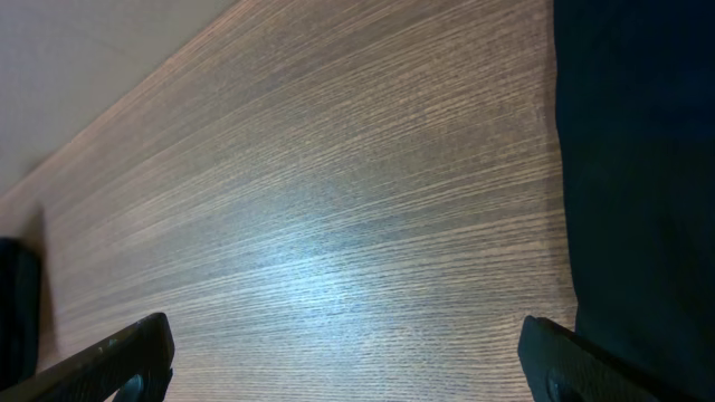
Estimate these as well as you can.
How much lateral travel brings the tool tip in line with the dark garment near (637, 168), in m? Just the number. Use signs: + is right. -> +0.114
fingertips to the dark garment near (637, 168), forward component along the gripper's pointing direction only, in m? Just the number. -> 0.067
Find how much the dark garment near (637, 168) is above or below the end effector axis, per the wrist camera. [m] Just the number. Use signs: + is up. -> +0.023
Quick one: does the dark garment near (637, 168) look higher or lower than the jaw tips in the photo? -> higher
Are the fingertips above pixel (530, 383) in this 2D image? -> yes
